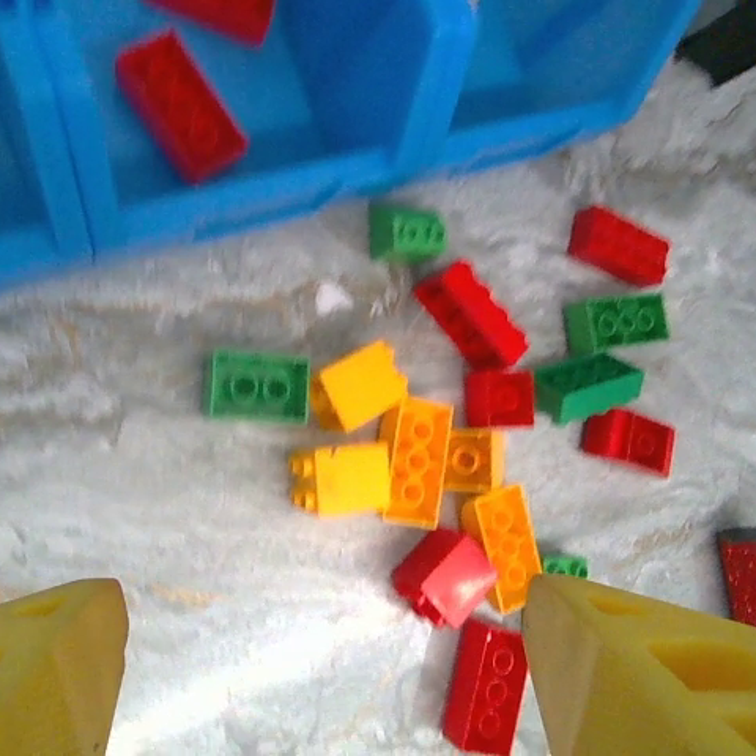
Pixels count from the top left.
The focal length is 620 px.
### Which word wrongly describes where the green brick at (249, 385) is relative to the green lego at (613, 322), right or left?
Right.

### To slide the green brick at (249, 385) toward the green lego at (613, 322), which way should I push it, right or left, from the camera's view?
Right.

